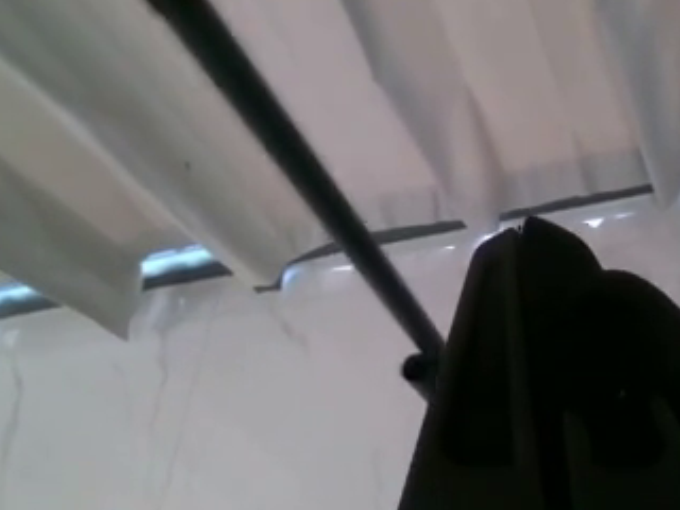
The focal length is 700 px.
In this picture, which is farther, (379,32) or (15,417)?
(15,417)

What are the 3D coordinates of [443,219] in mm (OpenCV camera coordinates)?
(236, -77, 1533)

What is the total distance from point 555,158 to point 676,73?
30.3 cm

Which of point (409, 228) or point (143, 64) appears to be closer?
point (143, 64)

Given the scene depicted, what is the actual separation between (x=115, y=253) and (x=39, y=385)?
15.70 inches

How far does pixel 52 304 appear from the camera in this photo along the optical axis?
200.2 cm

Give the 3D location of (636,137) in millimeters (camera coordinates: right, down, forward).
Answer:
(563, -225, 1238)

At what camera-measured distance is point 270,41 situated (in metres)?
1.23

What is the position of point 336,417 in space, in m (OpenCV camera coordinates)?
(0.001, 0.333, 1.426)

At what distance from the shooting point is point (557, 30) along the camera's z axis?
1138mm

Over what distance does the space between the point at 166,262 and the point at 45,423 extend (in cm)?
47.1

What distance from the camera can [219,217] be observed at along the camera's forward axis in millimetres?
1549

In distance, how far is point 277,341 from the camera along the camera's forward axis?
1607 mm

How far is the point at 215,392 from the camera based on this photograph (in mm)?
1604

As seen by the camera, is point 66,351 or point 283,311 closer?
point 283,311

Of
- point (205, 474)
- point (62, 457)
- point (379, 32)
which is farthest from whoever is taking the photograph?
point (62, 457)

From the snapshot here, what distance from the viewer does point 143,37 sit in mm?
1256

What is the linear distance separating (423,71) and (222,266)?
0.78 metres

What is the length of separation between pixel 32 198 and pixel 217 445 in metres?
0.66

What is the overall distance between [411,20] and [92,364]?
1180 mm

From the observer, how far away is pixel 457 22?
3.806 ft

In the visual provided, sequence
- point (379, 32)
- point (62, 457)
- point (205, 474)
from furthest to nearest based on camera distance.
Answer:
point (62, 457) → point (205, 474) → point (379, 32)

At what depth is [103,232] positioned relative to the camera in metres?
1.76
